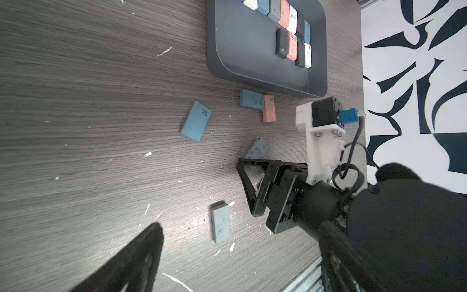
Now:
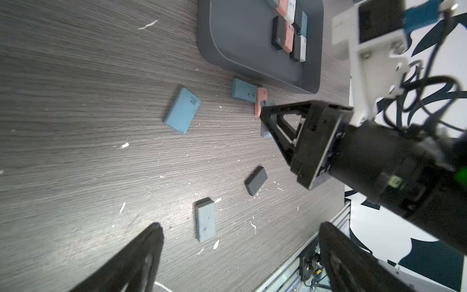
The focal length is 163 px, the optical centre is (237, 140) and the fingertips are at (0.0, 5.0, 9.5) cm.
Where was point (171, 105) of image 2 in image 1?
[186, 117]
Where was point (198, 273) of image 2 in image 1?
[216, 275]
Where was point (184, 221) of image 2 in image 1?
[201, 223]
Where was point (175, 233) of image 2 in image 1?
[193, 234]
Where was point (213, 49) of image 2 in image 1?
[221, 67]
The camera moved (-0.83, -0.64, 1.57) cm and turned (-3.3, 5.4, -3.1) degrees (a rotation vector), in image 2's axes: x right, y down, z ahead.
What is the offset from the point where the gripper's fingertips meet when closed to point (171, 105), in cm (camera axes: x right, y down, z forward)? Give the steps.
Match in image 1: (186, 117)
Lens distortion: small
Corrected for the turn = (186, 117) rotated by (3.3, -5.4, 3.1) degrees = (170, 103)
Parallax in y = 103 - 105 = -2 px, too small to triangulate
Estimated depth ≈ 18.6 cm
Right of the camera ≈ -7.6 cm
Down from the camera ≈ -3.8 cm
From the fingertips = (right, down, depth) - fingertips = (-7.6, -3.8, 18.6) - (0.0, 5.0, 9.5) = (-7.6, -8.8, 9.1) cm
Would the fingertips close on that exact spot? no
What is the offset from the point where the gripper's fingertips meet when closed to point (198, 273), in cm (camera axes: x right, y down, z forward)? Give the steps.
Match in image 1: (216, 275)
Lens distortion: small
Corrected for the turn = (216, 275) rotated by (3.3, -5.4, 3.1) degrees = (195, 260)
Parallax in y = 260 - 273 = -13 px
Pixels from centre = 260 - 140 = 120 px
Depth = (focal length · move down - pixels from centre · move ahead) / parallax = (163 · (-0.64) - 120 · 1.57) / (-13) = (-104.32 - 188.4) / (-13) = -292.72 / (-13) = 22.5 cm
Right of the camera ≈ -5.4 cm
Down from the camera ≈ 17.3 cm
From the fingertips = (right, down, depth) - fingertips = (-5.4, 17.3, 22.5) - (0.0, 5.0, 9.5) = (-5.4, 12.3, 13.0) cm
Would the fingertips close on that exact spot? no
